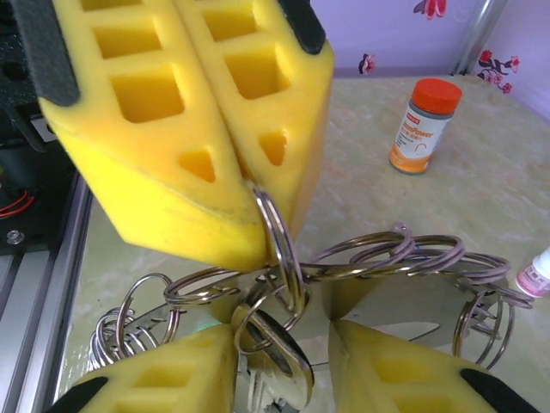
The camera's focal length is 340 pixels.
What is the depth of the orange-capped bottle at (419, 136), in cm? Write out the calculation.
True size ≈ 11.5 cm
Edges: (406, 172), (442, 80)
Apparent size = sqrt((442 - 406)^2 + (172 - 80)^2) = 99 px
Distance from the camera = focal length * true size / apparent size = 340 * 11.5 / 99 = 39.5 cm
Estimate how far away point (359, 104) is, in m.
0.56
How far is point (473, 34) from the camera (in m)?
0.70
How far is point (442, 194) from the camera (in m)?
0.42
